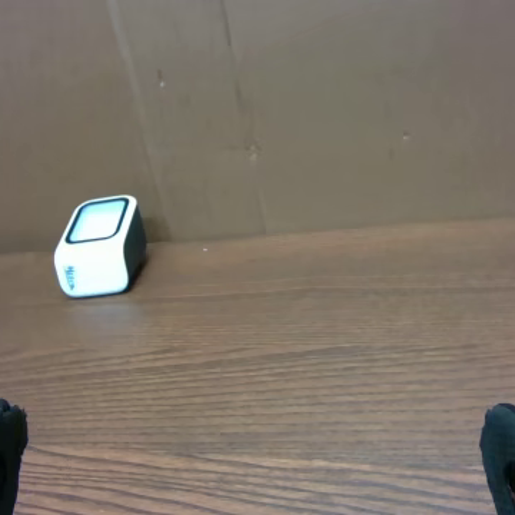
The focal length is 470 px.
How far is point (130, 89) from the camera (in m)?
0.609
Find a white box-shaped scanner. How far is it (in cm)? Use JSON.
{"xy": [99, 258], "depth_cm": 54.9}
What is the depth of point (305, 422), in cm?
33.4
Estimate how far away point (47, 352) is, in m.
0.477
